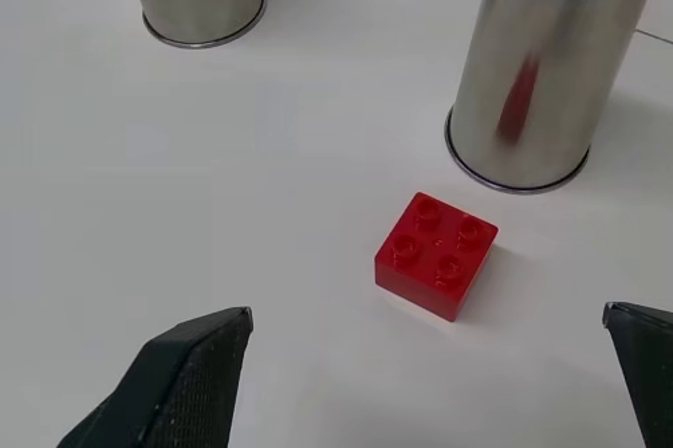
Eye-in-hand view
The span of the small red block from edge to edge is 32 millimetres.
